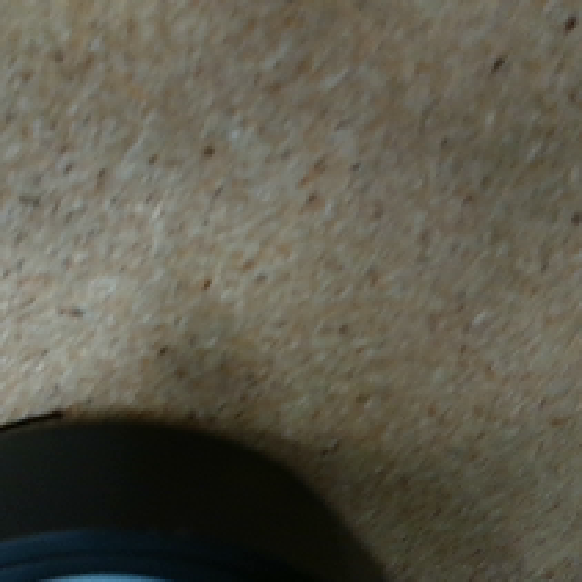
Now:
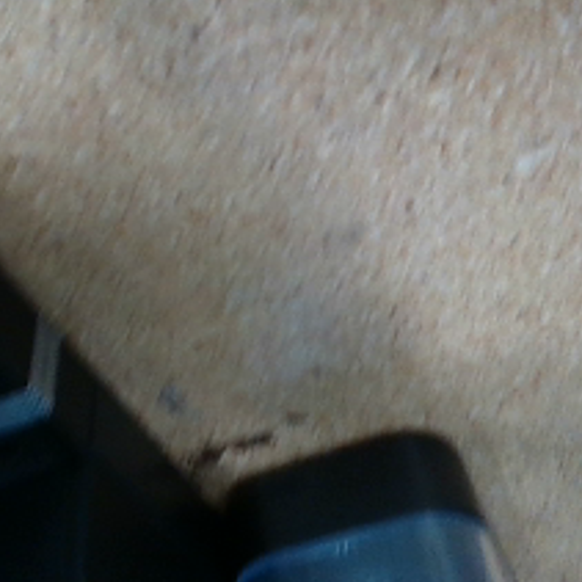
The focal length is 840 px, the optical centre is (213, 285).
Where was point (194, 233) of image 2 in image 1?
[553, 447]
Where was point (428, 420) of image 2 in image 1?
out of view
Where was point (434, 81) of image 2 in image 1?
out of view
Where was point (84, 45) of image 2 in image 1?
[447, 271]
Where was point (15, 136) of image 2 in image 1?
[365, 379]
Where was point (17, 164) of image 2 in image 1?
[365, 407]
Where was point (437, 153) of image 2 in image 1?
out of view
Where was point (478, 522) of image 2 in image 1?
out of view
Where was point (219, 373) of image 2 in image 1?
out of view
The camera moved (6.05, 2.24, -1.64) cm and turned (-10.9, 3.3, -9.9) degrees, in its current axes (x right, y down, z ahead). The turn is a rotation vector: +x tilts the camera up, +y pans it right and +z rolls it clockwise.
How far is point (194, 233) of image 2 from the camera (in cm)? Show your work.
Same point in image 1: (553, 447)
Lens distortion: small
With the camera's turn undone = (553, 447) rotated by (10.9, -3.3, 9.9) degrees = (473, 334)
Parallax in x = 473 - 194 = 279 px
Pixels from centre = 473 - 213 = 260 px
Depth = (focal length * move right - pixels from centre * move ahead) / parallax = (840 * 6.05 - 260 * (-1.64)) / 279 = (5082 - (-426.4)) / 279 = 5508.4 / 279 = 19.7 cm
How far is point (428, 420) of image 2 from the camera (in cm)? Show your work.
Same point in image 1: out of view, so can't triangulate
Estimated depth ~ 25.3 cm
